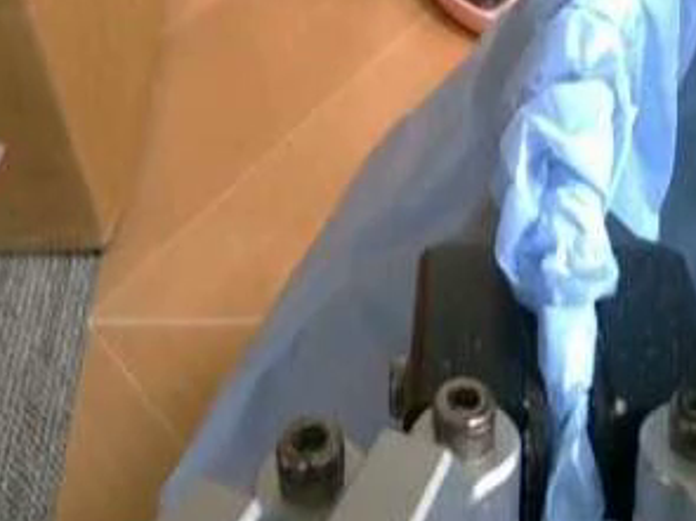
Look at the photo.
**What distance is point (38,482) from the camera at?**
Roughly 51.4 centimeters.

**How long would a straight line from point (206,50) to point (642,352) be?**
Roughly 61.9 centimeters.

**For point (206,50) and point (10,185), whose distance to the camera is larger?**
Point (206,50).

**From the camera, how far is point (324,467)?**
Roughly 9.2 centimeters.

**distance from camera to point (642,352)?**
Roughly 9.2 centimeters.

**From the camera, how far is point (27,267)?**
Roughly 58.0 centimeters.

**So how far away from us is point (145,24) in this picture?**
Roughly 61.6 centimeters.

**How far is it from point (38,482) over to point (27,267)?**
Roughly 12.4 centimeters.

